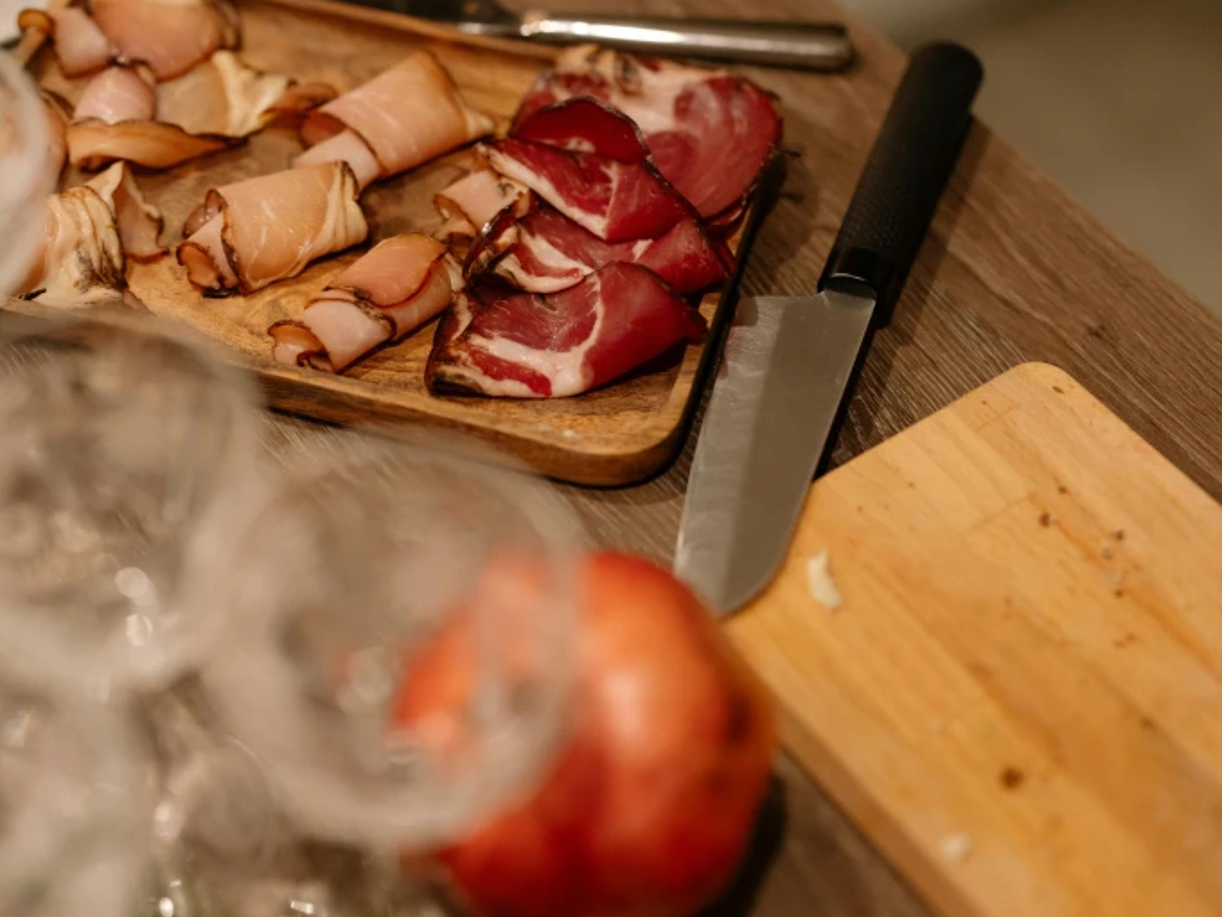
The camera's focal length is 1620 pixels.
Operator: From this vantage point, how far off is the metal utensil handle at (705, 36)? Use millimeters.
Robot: roughly 694 millimeters
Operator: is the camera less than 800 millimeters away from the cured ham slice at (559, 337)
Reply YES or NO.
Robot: YES
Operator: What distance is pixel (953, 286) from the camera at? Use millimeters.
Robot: roughly 618 millimeters
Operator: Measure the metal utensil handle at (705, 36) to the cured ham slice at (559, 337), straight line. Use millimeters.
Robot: roughly 198 millimeters
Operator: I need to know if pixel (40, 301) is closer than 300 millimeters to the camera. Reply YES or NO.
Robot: NO
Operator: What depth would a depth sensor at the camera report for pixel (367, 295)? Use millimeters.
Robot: roughly 573 millimeters
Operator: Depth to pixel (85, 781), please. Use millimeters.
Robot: roughly 469 millimeters
